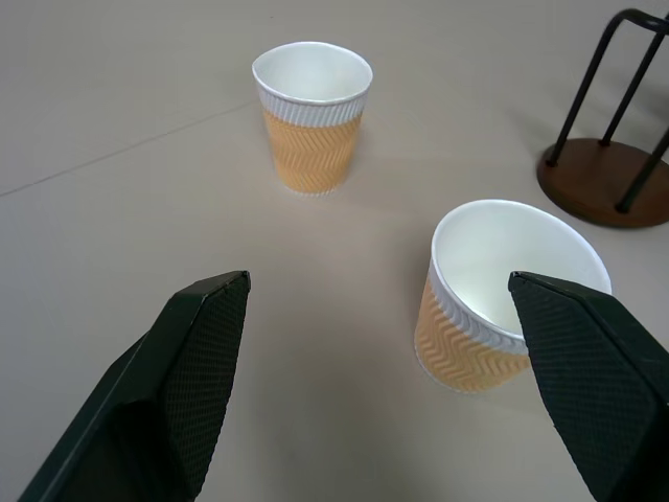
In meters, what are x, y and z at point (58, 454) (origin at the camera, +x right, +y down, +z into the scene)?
(-0.038, 0.027, 0.055)

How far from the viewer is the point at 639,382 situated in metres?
0.060

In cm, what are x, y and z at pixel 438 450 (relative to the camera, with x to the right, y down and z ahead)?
(4.8, 9.2, 19.0)

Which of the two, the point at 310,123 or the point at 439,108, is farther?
the point at 439,108

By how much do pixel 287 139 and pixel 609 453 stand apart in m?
0.226

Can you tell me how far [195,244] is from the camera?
0.257 metres

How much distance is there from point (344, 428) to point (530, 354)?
12.2cm

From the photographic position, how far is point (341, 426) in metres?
0.194

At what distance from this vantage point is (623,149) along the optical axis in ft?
1.087

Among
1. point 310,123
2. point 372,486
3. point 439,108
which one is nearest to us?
point 372,486

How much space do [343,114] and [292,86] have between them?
0.061 m

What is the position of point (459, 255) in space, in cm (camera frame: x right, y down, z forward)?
(6.2, 0.1, 20.5)

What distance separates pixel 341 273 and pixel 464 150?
16.2 centimetres

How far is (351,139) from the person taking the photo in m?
0.265

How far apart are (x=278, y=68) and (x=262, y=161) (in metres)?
0.069

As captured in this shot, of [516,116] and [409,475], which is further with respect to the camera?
[516,116]

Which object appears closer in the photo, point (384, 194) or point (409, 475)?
point (409, 475)

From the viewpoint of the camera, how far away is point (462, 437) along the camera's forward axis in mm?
194

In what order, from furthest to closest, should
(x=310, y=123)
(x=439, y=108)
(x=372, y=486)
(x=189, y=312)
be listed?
(x=439, y=108)
(x=310, y=123)
(x=372, y=486)
(x=189, y=312)

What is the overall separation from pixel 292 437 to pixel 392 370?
61mm

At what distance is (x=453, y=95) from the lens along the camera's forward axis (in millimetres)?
385

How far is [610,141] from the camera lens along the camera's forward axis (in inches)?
13.26

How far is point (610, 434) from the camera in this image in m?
0.066
